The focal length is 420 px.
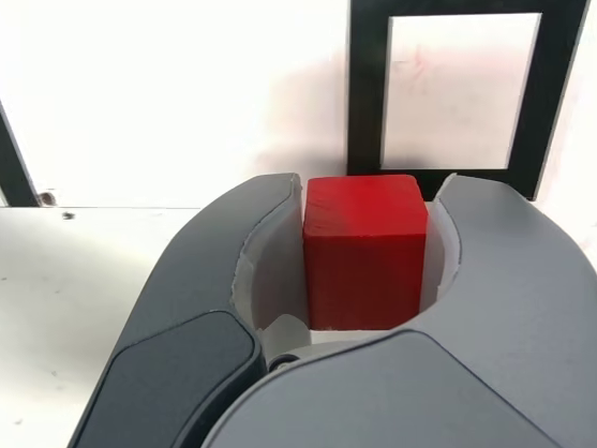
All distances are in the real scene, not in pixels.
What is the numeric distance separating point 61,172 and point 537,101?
240 mm

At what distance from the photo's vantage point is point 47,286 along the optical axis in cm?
26.3

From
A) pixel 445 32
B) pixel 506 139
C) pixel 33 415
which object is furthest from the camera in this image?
pixel 33 415

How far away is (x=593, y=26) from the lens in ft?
0.565

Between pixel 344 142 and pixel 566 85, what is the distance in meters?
0.102

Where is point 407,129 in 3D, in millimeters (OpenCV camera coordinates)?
(52, -45, 199)

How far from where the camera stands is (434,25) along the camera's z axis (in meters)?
0.176

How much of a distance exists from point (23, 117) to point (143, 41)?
77mm

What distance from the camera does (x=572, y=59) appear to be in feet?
0.588

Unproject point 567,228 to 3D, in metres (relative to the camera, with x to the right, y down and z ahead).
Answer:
(0.143, 0.003, 0.221)

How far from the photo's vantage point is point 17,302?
10.70 inches

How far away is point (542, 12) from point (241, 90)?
0.437 feet

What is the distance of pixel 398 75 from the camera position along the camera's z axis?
0.614 ft

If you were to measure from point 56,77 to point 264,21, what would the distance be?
0.339 ft

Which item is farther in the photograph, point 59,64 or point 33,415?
point 33,415

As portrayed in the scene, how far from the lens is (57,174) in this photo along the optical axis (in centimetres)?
22.2

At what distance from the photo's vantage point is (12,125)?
0.688 ft

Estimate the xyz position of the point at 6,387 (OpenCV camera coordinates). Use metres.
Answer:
(-0.220, 0.124, 0.317)

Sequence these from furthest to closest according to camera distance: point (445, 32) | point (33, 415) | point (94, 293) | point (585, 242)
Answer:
point (33, 415), point (94, 293), point (585, 242), point (445, 32)

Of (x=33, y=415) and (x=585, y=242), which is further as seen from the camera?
(x=33, y=415)

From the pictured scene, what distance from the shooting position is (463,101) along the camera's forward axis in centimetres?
19.1

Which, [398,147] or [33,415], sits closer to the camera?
[398,147]

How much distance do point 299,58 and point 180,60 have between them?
0.054 metres
